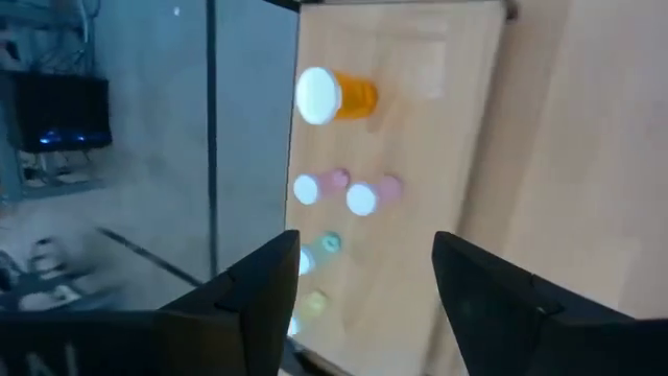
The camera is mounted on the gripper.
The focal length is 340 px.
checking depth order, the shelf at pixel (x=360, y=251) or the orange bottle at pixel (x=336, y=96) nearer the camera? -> the orange bottle
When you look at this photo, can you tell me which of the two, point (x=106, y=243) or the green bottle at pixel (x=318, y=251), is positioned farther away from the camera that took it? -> point (x=106, y=243)
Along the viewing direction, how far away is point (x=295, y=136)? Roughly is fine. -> 38 cm
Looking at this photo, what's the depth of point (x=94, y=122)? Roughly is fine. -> 238 cm
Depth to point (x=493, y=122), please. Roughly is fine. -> 31 cm
